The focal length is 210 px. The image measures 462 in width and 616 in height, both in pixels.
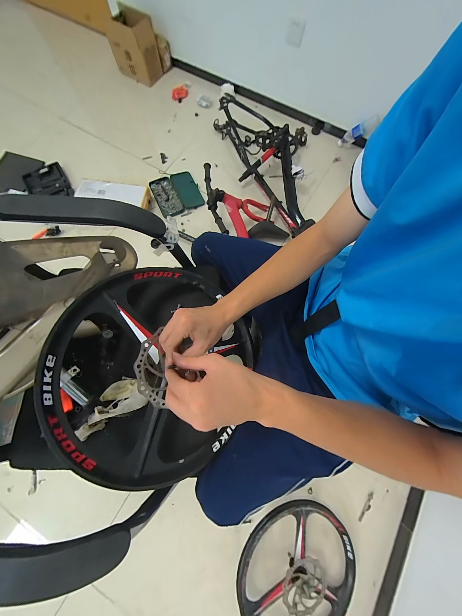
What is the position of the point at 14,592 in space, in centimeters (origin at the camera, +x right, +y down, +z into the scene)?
(-23.5, 30.9, 22.8)

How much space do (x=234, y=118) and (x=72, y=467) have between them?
1578mm

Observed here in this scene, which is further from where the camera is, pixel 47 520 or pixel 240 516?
pixel 47 520

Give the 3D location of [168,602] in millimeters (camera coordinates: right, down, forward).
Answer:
(-216, 1018, 724)

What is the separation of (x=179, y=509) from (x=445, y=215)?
1.119 metres

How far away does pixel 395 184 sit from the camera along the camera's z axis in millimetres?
219

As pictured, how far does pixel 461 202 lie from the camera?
0.182 meters

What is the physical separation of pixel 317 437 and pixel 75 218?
495 mm

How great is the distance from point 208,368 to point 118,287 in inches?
10.71

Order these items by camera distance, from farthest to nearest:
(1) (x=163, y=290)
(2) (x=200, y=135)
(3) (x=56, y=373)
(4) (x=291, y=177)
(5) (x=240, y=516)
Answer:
(2) (x=200, y=135), (4) (x=291, y=177), (1) (x=163, y=290), (5) (x=240, y=516), (3) (x=56, y=373)

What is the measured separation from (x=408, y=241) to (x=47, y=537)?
1332 millimetres

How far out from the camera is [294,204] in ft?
3.666

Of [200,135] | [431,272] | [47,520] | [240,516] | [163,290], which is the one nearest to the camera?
[431,272]

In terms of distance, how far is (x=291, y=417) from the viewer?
24.3cm

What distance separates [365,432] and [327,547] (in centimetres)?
95.7

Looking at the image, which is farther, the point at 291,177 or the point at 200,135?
the point at 200,135

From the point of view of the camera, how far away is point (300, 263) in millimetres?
360

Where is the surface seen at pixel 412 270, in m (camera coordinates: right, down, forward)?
(0.199, -0.042, 0.229)

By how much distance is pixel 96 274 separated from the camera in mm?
434

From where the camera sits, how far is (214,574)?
0.753 metres

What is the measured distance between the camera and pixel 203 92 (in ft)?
4.437

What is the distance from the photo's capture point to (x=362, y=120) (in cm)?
119.9

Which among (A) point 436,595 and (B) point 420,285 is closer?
(B) point 420,285
